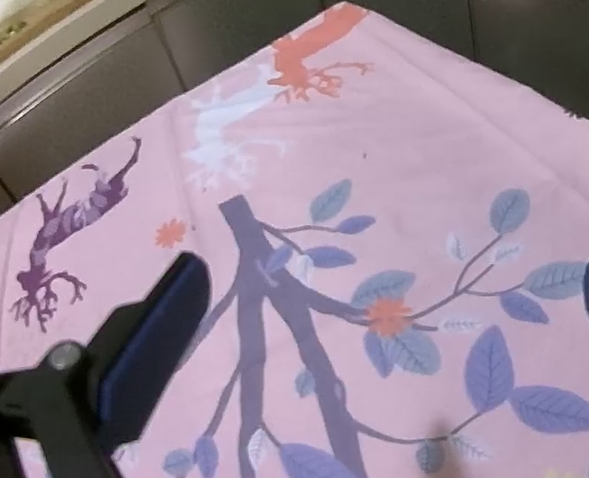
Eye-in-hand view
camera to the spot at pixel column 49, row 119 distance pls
65.4 cm

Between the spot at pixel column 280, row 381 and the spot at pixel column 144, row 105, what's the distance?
63.1 cm

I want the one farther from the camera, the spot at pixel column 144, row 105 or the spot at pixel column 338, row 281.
the spot at pixel column 144, row 105

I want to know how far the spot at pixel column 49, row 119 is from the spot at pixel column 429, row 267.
64.5 cm

